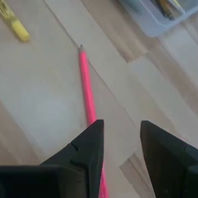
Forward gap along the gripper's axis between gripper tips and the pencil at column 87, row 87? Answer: About 8.4 cm, forward only.
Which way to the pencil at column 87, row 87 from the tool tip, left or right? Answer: Pretty sure it's left.
